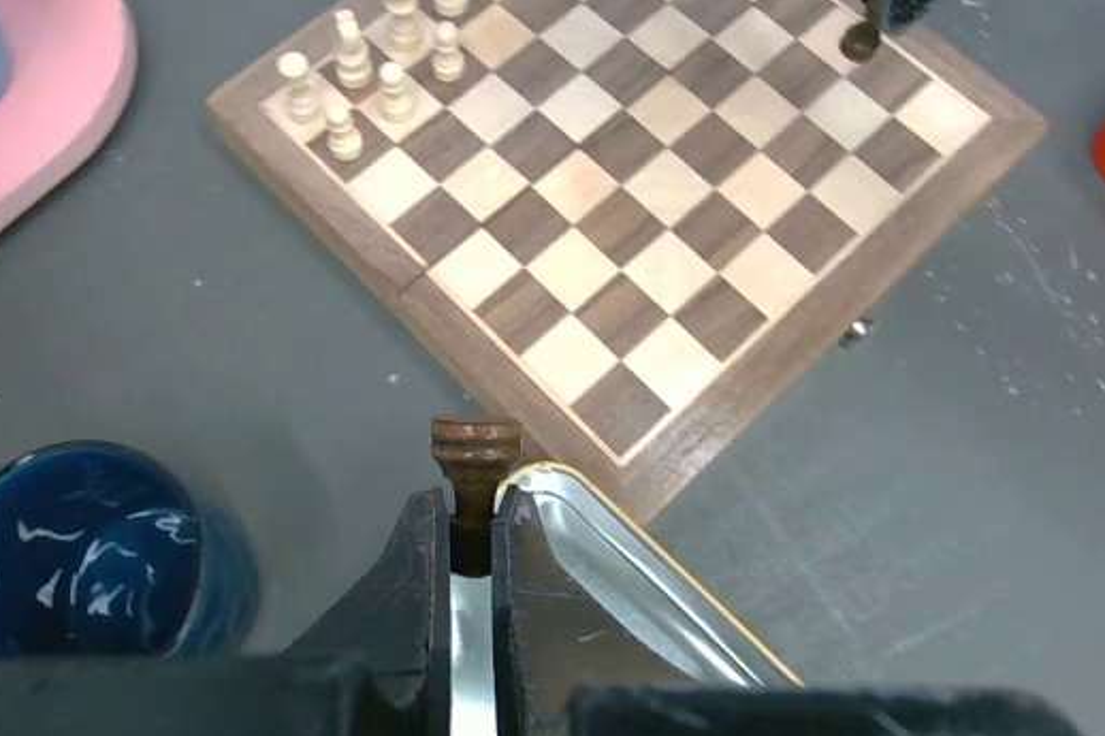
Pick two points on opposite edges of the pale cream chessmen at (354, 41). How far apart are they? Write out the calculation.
Real span ≈ 3.5 cm
Edges: (354, 13), (354, 88)
Span in pixels = 88 - 13 = 75 px
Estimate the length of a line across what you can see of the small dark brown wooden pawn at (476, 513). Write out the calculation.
Real span ≈ 2.6 cm
Edges: (476, 419), (476, 574)
Span in pixels = 574 - 419 = 155 px
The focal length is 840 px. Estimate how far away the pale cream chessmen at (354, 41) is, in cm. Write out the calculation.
Depth = focal length * real span / span in pixels = 840 * 3.5 / 75 = 39.2 cm
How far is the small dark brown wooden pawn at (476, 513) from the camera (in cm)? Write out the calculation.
Depth = focal length * real span / span in pixels = 840 * 2.6 / 155 = 14.1 cm
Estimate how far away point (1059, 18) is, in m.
0.438
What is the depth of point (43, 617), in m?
0.311
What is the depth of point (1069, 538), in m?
0.354
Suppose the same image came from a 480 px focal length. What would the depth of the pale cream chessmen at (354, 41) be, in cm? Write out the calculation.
Depth = focal length * real span / span in pixels = 480 * 3.5 / 75 = 22.4 cm
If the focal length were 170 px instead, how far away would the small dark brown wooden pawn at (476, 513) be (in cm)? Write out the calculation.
Depth = focal length * real span / span in pixels = 170 * 2.6 / 155 = 2.9 cm
